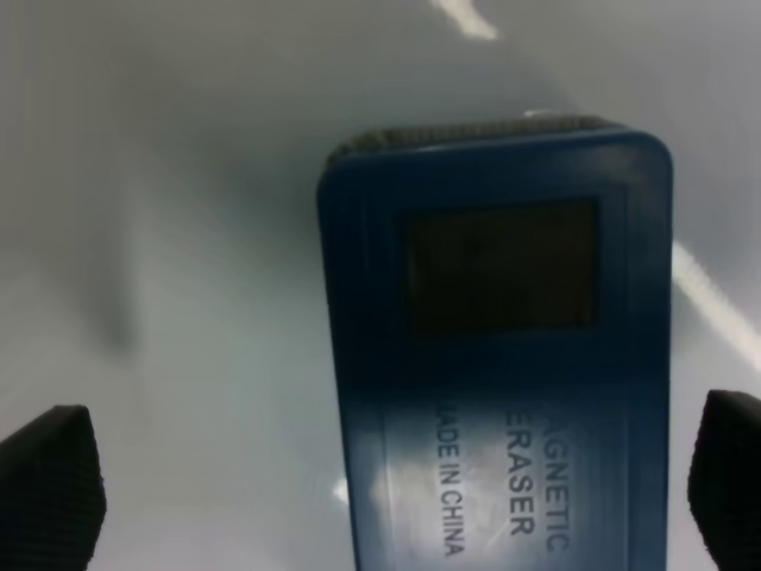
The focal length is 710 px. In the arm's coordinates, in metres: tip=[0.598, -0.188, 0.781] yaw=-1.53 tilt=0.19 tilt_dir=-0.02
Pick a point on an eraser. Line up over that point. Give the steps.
Eraser: pixel (513, 357)
Where the gripper would land: (395, 380)
Error right in the image ~ 0.018 m
Error up in the image ~ 0.019 m
Image right, in the arm's axes = (cos(yaw), sin(yaw)) = (cos(-1.53), sin(-1.53)) = (0.041, -0.999)
Image up, in the arm's axes = (-sin(yaw), cos(yaw)) = (0.999, 0.041)
Move = error right * image right + error up * image up = 0.018 * (0.041, -0.999) + 0.019 * (0.999, 0.041) = (0.020, -0.017) m
New position = tip + move = (0.598, -0.188) + (0.020, -0.017) = (0.618, -0.205) m
Length of the move = sqrt(0.020**2 + (-0.017)**2) = 0.026 m
Already lined up (within 0.02 m)? 0.026 >= 0.02, so no
